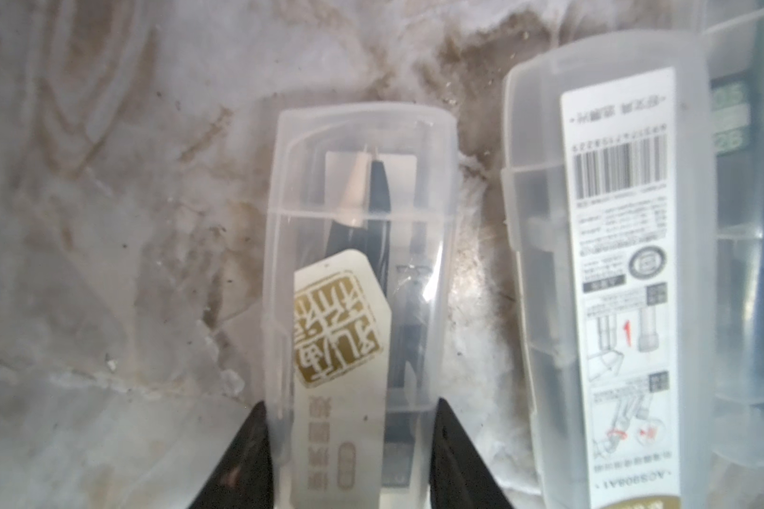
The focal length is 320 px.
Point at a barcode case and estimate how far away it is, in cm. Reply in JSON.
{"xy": [613, 286], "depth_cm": 7.8}
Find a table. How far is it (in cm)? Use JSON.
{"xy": [53, 236], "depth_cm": 8.7}
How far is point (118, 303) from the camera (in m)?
0.091
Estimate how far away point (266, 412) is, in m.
0.084
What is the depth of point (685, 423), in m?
0.084
